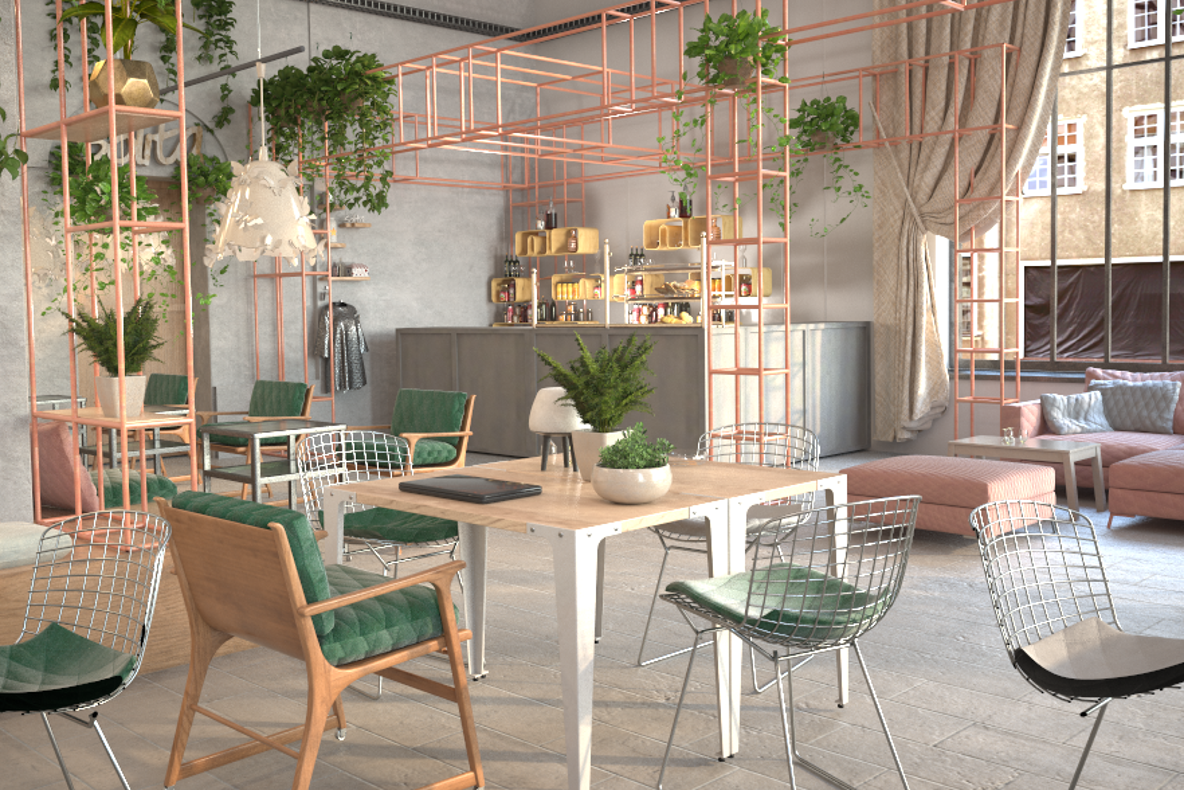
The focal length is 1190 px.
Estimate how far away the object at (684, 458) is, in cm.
450.7
